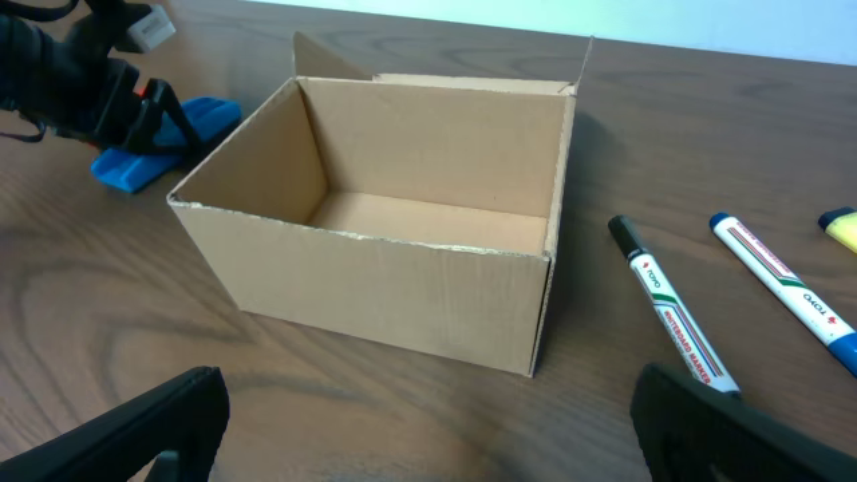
Operator: If you stood beside the camera facing the same way as the lens, which side is the yellow highlighter at (837, 221) on, right or left? Return JSON.
Robot: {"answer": "right"}
Operator: Fill the blank with left or right so the sentence is incorrect for the camera view: 'The gripper is not to the ___ of the yellow highlighter at (837, 221).'
Return JSON.
Robot: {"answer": "left"}
